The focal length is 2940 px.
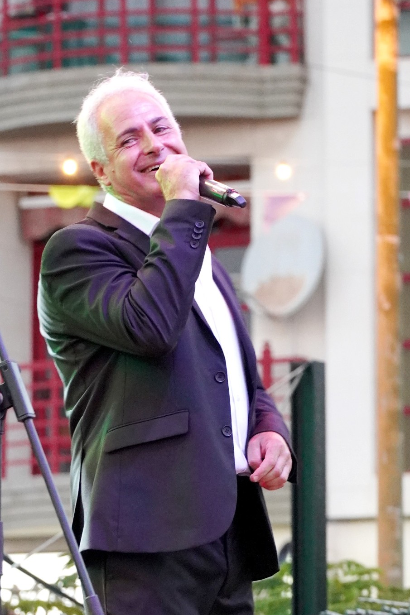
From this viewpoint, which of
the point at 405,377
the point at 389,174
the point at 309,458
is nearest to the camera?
the point at 309,458

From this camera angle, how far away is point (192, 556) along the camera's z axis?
16.3 ft

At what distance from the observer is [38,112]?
21231 millimetres

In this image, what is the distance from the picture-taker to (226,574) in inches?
201

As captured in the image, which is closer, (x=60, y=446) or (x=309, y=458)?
(x=309, y=458)

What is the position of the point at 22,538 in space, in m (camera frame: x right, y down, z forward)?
(-1.29, 1.64, 20.82)

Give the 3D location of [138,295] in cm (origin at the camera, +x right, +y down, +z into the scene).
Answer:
(-11, -2, 493)

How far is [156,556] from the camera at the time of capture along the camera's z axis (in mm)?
4954

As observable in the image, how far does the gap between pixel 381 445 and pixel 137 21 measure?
658 centimetres

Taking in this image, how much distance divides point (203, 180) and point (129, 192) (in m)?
0.34

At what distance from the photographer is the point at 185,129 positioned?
21.4 metres

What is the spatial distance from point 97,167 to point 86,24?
651 inches

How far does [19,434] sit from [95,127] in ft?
54.3

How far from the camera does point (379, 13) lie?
16.6 meters

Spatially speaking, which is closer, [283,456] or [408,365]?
[283,456]

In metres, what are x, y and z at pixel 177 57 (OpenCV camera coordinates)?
(-0.20, -1.82, 21.51)

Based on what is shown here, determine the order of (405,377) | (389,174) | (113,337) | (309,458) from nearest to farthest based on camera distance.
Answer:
(113,337), (309,458), (389,174), (405,377)

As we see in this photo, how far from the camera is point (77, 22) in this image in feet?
71.9

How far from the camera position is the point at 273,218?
2051 cm

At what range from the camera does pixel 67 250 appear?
5.27 metres

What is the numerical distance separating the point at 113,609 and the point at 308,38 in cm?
1614

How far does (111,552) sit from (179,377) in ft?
1.06

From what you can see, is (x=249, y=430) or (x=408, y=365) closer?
(x=249, y=430)
